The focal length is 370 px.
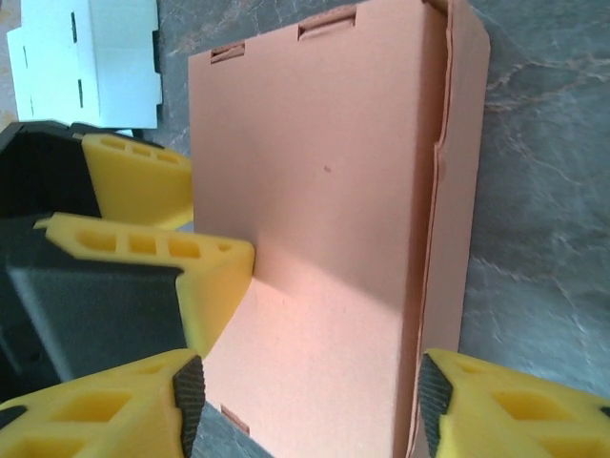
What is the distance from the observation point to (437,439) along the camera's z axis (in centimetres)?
8.1

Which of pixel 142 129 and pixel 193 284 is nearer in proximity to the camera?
pixel 193 284

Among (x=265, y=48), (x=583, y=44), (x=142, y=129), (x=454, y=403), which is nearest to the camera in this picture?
(x=454, y=403)

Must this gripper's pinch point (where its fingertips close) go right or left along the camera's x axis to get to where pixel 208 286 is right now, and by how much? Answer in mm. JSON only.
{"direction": "left", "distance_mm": 29}

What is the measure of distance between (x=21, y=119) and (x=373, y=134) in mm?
459

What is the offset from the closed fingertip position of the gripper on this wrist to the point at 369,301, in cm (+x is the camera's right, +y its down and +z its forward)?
(1.6, -1.5, 0.5)

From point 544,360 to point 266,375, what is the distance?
0.090 m

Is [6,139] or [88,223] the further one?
[6,139]

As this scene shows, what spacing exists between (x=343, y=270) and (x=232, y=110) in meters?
0.071

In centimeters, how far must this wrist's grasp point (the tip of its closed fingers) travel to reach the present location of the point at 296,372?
3.3

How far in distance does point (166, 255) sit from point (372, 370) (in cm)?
6.6

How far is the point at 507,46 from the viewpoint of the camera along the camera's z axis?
0.106 metres

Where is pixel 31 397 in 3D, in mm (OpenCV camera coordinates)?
(-50, 31, 67)

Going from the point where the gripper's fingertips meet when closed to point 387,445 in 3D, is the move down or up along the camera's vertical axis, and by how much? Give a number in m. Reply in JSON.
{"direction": "down", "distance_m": 0.025}

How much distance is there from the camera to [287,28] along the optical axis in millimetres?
108

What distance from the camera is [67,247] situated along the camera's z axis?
93 mm

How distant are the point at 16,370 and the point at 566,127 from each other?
6.43 inches

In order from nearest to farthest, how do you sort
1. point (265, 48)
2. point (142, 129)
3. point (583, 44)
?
point (583, 44) < point (265, 48) < point (142, 129)

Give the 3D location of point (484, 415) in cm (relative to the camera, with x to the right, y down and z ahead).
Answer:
(2.9, 3.1, 6.1)

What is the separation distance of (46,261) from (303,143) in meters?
0.072

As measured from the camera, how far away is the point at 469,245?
0.388ft

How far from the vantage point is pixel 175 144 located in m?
0.243

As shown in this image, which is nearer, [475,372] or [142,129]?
[475,372]

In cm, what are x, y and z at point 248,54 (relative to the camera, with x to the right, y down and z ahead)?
(-2.0, -5.6, 12.2)

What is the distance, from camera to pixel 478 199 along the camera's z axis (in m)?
0.116

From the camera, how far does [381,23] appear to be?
0.284 ft

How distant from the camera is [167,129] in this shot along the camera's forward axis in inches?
9.78
